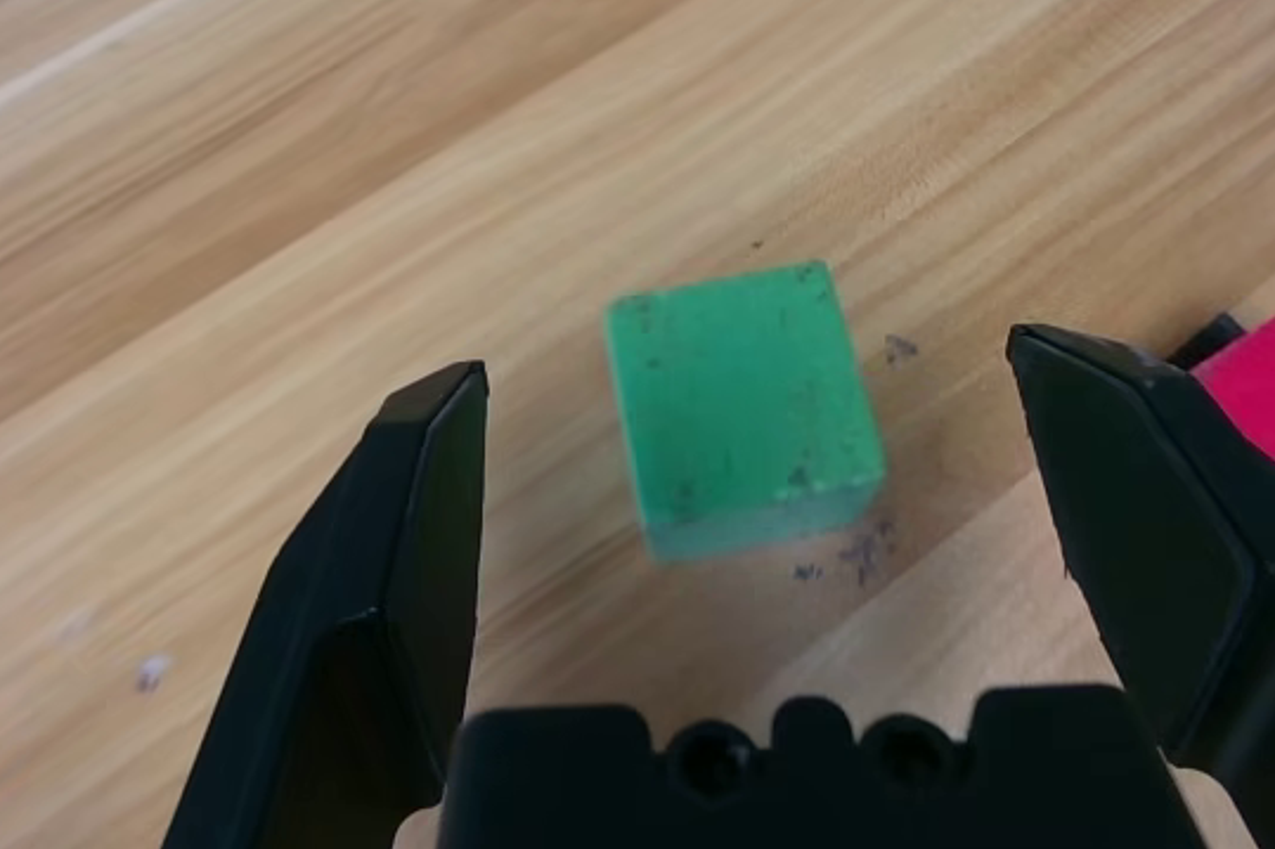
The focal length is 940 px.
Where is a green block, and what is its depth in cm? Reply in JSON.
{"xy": [741, 400], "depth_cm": 15.1}
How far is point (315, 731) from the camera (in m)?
0.07
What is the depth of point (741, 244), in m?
0.21
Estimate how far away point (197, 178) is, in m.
0.22
